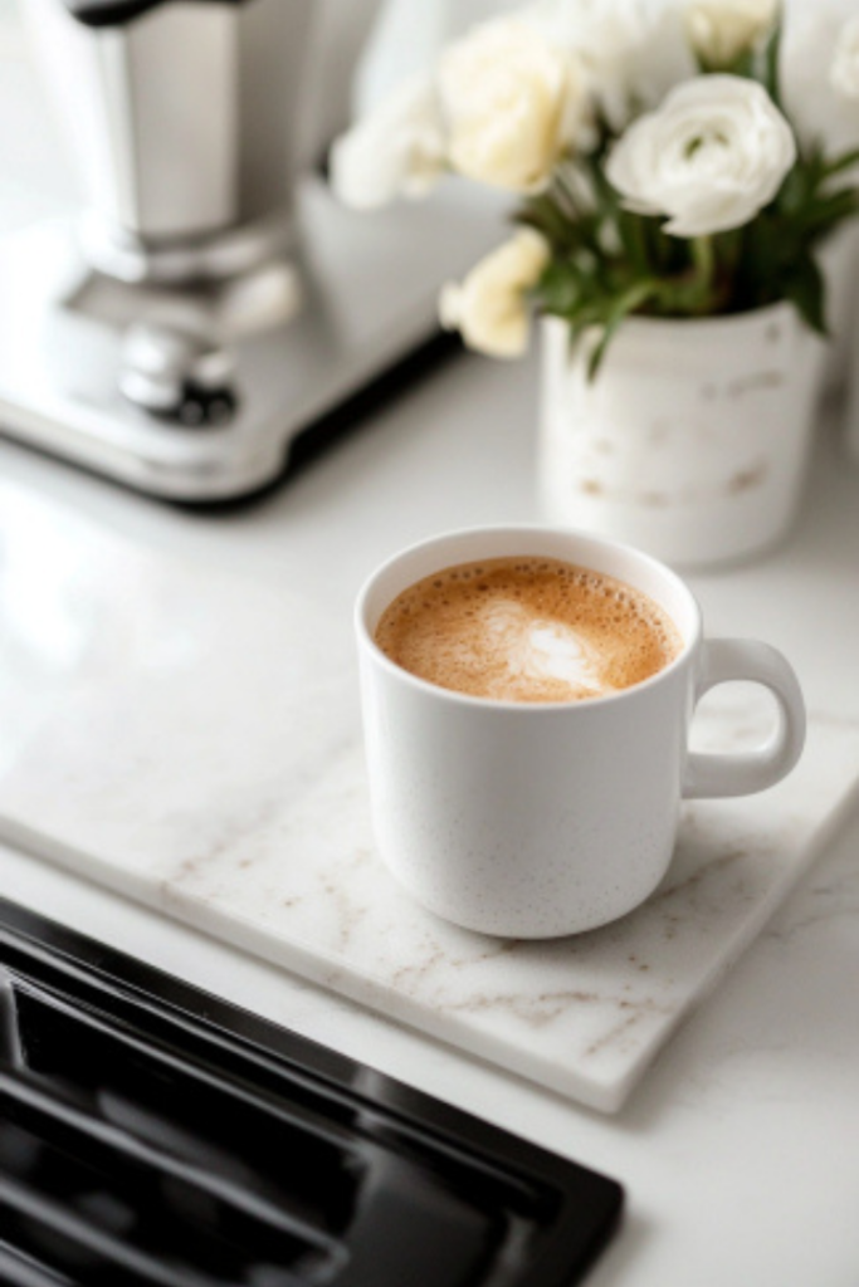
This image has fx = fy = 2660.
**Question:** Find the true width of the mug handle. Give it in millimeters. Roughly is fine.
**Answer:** About 31 mm.

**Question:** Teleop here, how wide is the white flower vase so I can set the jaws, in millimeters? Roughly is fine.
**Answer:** About 94 mm, judging by the image.

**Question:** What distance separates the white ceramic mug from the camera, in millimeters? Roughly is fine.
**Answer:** Estimated at 691 mm.

